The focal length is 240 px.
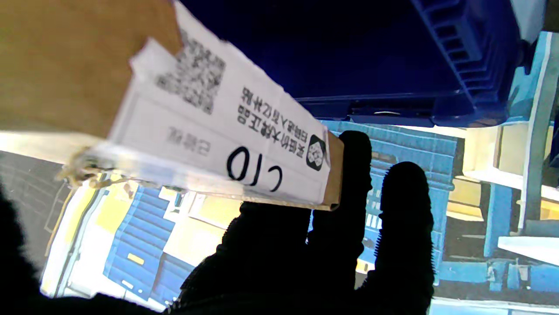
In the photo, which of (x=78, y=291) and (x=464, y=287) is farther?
(x=78, y=291)

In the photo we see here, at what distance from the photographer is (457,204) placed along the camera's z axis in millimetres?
267

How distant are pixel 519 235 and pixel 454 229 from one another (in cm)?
6.2

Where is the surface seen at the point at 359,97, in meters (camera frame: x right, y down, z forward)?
(0.081, -0.057, 0.211)

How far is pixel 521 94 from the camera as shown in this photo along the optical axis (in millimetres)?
282

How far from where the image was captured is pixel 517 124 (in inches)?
10.85

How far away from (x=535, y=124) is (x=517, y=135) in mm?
25

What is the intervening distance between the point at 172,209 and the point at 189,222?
0.036 meters

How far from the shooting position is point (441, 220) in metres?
0.266

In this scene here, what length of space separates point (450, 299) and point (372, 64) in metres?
0.249

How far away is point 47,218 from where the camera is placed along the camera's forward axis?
0.425 meters

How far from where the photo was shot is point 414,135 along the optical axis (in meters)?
0.299

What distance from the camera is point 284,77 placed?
28.7 centimetres

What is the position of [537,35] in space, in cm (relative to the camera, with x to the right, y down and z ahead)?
(14.7, -6.8, 12.6)

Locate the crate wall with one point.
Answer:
(458, 56)

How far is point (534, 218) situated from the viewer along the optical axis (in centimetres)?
24.8

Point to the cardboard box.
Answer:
(131, 83)

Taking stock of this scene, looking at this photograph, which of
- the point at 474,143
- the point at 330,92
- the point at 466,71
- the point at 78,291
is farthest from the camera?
the point at 78,291

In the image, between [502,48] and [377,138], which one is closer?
[502,48]
